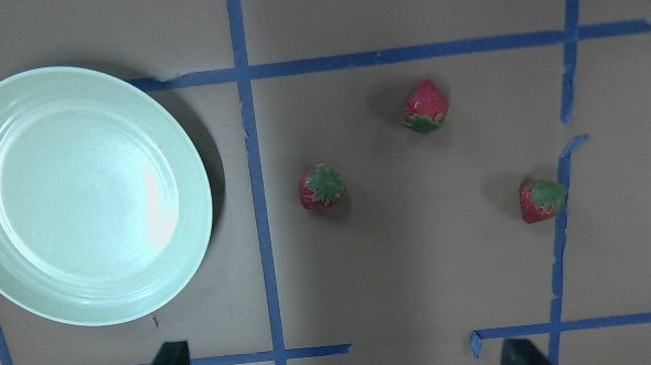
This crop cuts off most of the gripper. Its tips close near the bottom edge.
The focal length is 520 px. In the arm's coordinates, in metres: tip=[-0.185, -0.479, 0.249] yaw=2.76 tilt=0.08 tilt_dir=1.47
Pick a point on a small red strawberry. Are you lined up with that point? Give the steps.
Small red strawberry: at (426, 107)
Going straight down, the gripper lands at: (322, 197)
Gap right in the image ~ 0.072 m
Gap up in the image ~ 0.061 m
Image right, in the arm's axes = (cos(yaw), sin(yaw)) = (cos(2.76), sin(2.76)) = (-0.928, 0.372)
Image up, in the arm's axes = (-sin(yaw), cos(yaw)) = (-0.372, -0.928)
Move = gap right * image right + gap up * image up = 0.072 * (-0.928, 0.372) + 0.061 * (-0.372, -0.928) = (-0.090, -0.030) m
New position = tip + move = (-0.185, -0.479) + (-0.090, -0.030) = (-0.275, -0.509) m
Length of the move = sqrt((-0.090)**2 + (-0.030)**2) = 0.095 m
Lined up (within 0.02 m)? 0.095 >= 0.02, so no
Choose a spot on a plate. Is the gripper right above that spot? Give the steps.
Plate: at (78, 201)
Going straight down, the gripper lands at: (322, 197)
Gap right in the image ~ -0.187 m
Gap up in the image ~ -0.005 m
Image right, in the arm's axes = (cos(yaw), sin(yaw)) = (cos(2.76), sin(2.76)) = (-0.928, 0.372)
Image up, in the arm's axes = (-sin(yaw), cos(yaw)) = (-0.372, -0.928)
Move = gap right * image right + gap up * image up = -0.187 * (-0.928, 0.372) + (-0.005) * (-0.372, -0.928) = (0.175, -0.065) m
New position = tip + move = (-0.185, -0.479) + (0.175, -0.065) = (-0.010, -0.544) m
Length of the move = sqrt(0.175**2 + (-0.065)**2) = 0.187 m
Lined up (within 0.02 m)? 0.187 >= 0.02, so no
